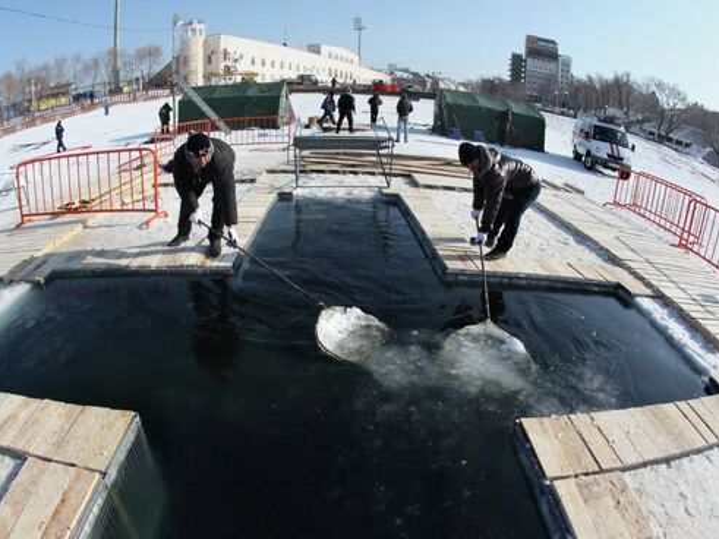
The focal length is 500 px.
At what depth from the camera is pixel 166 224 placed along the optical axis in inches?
316

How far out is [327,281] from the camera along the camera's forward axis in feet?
20.4

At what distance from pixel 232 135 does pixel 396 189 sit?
1163 centimetres

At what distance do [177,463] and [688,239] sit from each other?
382 inches

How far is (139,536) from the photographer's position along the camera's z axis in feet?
9.24

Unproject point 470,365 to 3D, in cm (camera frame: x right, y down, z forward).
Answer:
(100, 87, 462)

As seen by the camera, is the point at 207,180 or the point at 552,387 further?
the point at 207,180

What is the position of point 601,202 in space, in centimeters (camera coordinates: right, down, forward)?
(595, -165, 1280)

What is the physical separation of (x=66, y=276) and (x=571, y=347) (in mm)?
5911

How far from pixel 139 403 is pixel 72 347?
49.5 inches

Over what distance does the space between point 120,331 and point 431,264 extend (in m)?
4.09

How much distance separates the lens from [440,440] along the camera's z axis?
12.0 feet

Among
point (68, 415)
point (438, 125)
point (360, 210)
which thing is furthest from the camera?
point (438, 125)

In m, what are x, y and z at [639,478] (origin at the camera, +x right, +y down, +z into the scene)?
(1.85, 1.39, 3.45)

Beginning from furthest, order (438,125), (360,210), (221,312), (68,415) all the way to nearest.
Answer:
(438,125), (360,210), (221,312), (68,415)

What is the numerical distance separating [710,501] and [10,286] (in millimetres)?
6914

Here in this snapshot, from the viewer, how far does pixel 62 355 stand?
449cm

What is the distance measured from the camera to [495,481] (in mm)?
3375

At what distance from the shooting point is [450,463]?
3474 millimetres

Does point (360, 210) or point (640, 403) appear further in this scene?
point (360, 210)

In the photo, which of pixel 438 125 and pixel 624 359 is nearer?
pixel 624 359

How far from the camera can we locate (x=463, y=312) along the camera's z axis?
5728 millimetres

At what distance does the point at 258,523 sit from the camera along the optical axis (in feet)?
9.50
